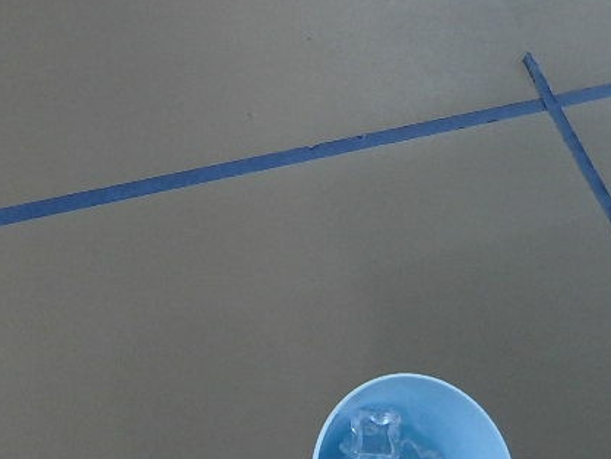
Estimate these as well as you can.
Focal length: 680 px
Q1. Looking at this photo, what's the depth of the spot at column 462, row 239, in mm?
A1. Around 390 millimeters

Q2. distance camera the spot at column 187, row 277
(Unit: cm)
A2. Around 35.9 centimeters

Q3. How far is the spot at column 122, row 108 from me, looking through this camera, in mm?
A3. Around 394 millimeters

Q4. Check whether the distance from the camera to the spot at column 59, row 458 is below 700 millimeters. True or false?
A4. True

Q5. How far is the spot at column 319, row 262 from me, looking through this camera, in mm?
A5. Around 372 millimeters

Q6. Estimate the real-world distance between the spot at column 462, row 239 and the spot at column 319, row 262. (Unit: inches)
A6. Around 3.4 inches

